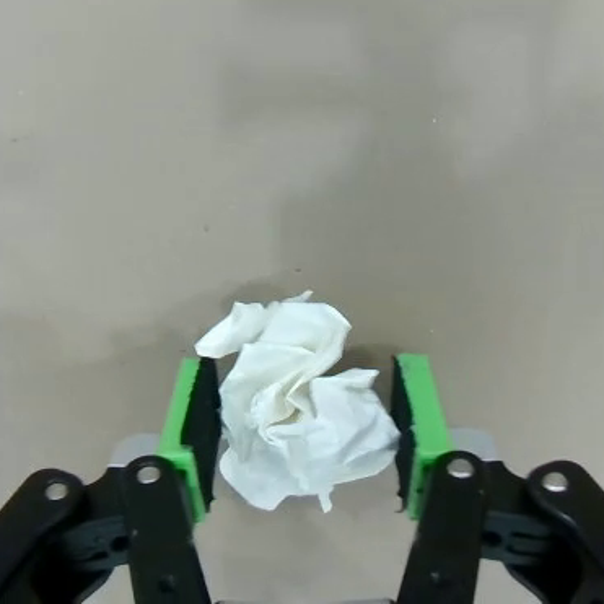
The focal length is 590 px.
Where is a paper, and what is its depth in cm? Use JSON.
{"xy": [306, 432], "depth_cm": 12.1}
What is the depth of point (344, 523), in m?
0.168
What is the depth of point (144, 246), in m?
0.153
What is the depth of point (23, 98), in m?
0.147
